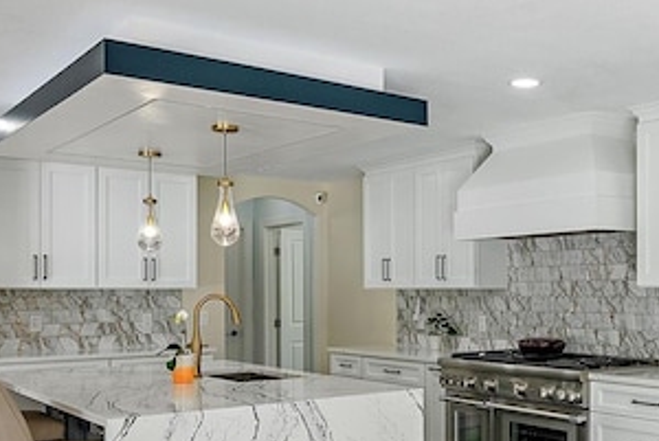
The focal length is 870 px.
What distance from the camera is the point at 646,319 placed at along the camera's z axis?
5.00 m

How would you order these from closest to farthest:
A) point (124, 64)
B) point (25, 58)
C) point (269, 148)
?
point (124, 64), point (25, 58), point (269, 148)

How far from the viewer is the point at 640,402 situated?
13.9ft

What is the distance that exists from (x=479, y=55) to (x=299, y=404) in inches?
66.7

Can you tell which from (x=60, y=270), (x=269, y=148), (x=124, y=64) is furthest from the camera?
(x=60, y=270)

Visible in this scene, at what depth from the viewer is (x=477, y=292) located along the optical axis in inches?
251

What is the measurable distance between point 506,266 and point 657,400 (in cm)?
209

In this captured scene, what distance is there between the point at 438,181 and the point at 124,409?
3.48 metres

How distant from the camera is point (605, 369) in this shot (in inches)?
180

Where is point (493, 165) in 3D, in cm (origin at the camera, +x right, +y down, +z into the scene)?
(105, -35, 554)

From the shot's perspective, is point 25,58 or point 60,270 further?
point 60,270

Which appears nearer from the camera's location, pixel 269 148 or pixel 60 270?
pixel 269 148

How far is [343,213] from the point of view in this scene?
7997 mm

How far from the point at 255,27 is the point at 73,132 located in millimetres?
1500

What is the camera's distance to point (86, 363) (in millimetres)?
6468

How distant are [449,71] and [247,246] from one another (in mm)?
5908

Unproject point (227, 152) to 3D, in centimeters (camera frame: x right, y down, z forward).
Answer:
(-57, -39, 532)

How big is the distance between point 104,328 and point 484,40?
4.35 meters

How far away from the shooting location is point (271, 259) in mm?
9582

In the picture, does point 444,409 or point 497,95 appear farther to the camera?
point 444,409

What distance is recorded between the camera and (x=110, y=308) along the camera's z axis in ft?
22.9

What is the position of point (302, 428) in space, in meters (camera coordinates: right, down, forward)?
(-0.11, 0.87, 3.60)

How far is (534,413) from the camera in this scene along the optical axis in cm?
485
